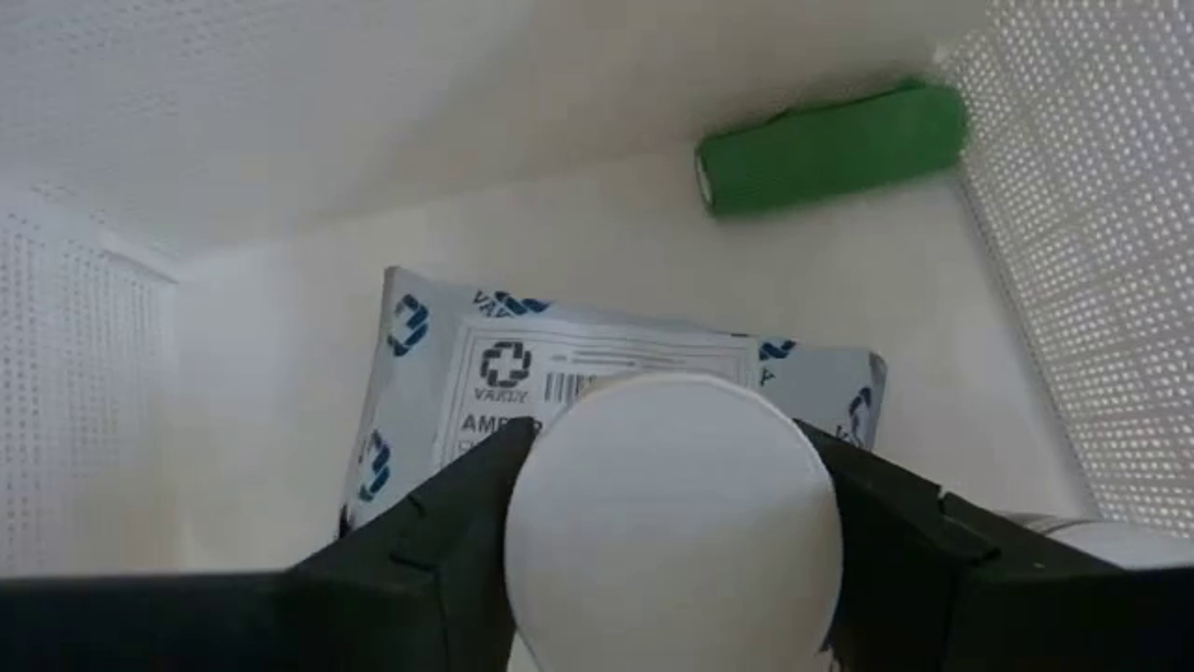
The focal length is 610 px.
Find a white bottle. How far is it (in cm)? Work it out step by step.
Pixel: (674, 514)
Edge pixels: (506, 521), (840, 521)
Span in pixels = 840 − 506 = 334 px
Physical span ≈ 4.4 cm
Depth = focal length × physical span / span in pixels = 610 × 4.4 / 334 = 8.0 cm
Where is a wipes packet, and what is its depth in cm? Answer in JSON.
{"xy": [508, 359], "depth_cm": 20.1}
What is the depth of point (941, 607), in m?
0.06
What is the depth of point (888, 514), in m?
0.07
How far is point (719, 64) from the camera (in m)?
0.22
